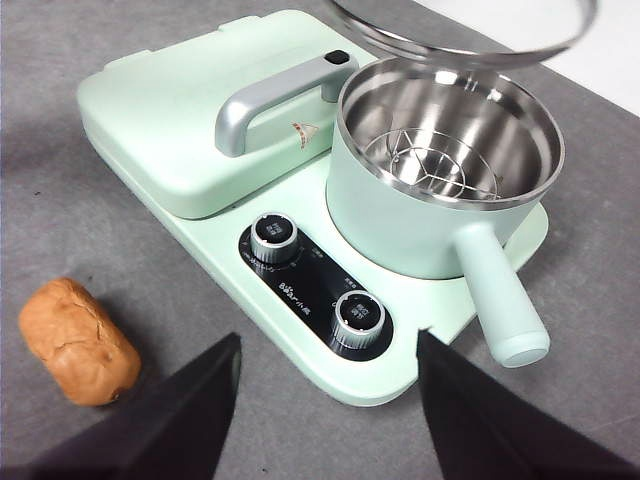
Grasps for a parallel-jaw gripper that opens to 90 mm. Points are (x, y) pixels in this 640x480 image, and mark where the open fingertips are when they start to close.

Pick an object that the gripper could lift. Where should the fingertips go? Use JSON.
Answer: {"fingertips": [[31, 382], [129, 317]]}

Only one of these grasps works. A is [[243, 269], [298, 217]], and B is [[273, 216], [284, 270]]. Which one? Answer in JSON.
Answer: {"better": "B", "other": "blocked"}

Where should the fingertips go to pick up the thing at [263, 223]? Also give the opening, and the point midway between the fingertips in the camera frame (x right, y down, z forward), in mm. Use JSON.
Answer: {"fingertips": [[273, 284], [275, 205]], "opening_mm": 73, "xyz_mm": [-40, 3, 334]}

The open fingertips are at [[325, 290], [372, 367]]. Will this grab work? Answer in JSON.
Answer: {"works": true}

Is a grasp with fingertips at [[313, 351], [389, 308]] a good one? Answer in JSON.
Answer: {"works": false, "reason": "blocked"}

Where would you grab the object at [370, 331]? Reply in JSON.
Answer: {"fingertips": [[318, 308], [394, 338]]}

